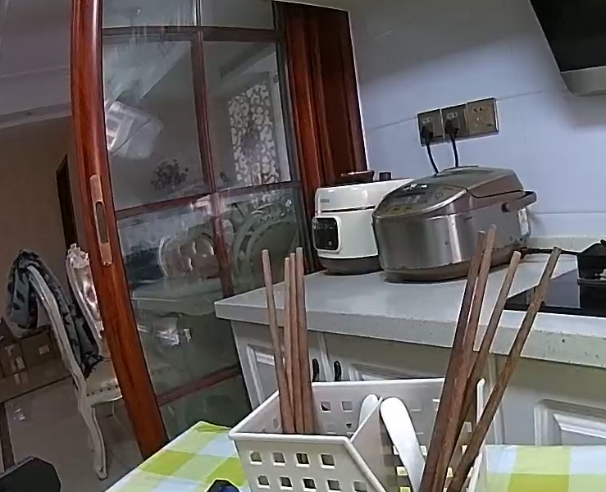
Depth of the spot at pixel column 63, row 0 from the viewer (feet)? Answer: ~10.5 feet
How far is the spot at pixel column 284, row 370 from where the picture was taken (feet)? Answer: ~1.2 feet
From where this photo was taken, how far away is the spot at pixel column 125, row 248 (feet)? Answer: ~4.2 feet
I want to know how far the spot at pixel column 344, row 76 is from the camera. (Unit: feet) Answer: ~5.1 feet
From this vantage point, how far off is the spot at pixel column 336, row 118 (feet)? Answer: ~5.2 feet
